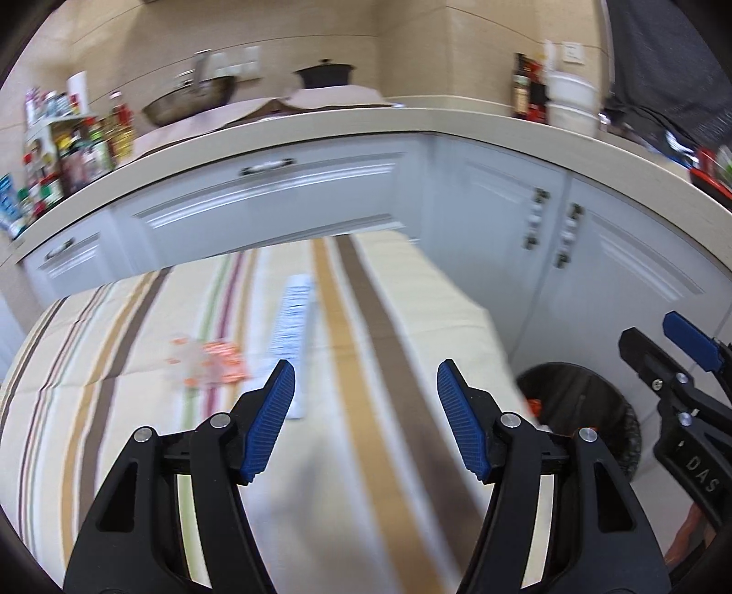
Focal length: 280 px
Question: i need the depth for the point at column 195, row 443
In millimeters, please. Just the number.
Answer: 61

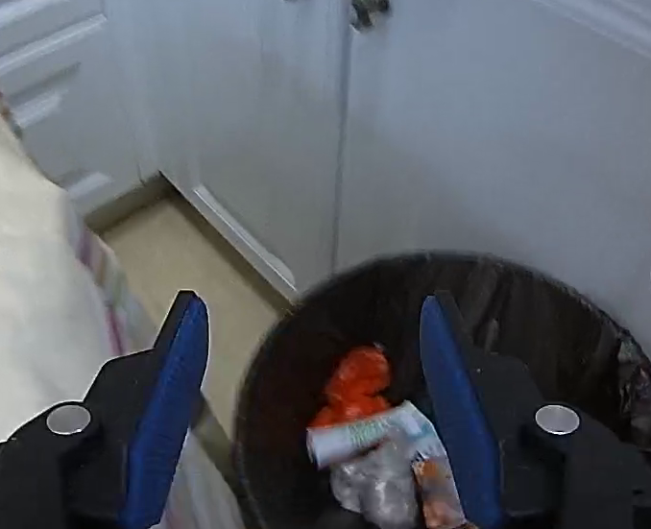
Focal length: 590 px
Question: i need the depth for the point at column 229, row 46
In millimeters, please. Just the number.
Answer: 570

